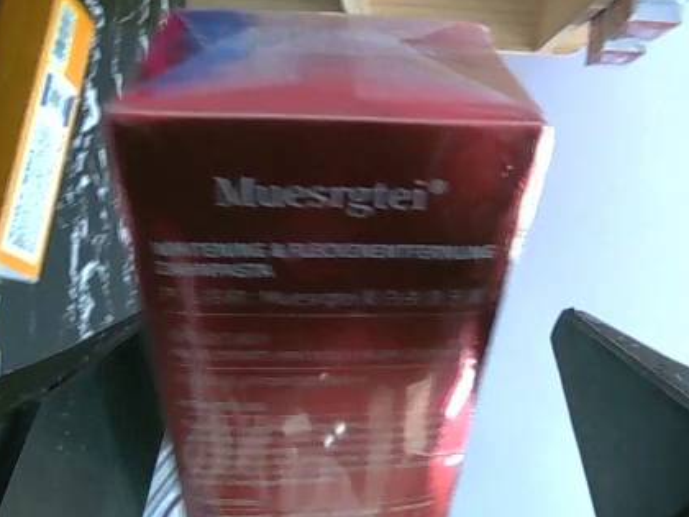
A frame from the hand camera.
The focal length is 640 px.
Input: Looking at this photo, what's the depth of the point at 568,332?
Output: 5.4 inches, roughly.
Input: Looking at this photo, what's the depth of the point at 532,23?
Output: 28.7 inches, roughly.
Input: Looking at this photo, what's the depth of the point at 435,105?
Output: 3.0 inches, roughly.
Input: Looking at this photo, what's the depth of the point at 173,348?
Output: 3.7 inches, roughly.
